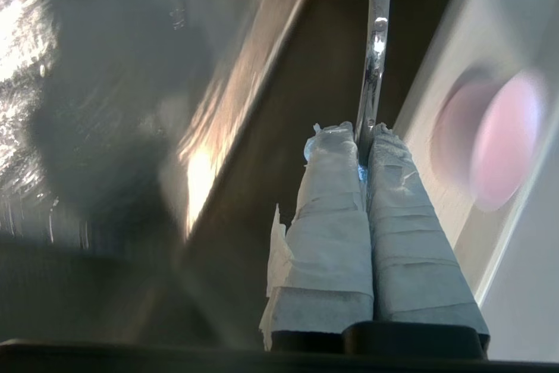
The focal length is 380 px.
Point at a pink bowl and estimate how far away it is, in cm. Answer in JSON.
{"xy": [493, 112], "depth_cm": 30.2}
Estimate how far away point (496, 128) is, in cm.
30.9
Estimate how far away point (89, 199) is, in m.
0.387
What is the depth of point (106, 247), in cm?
40.5
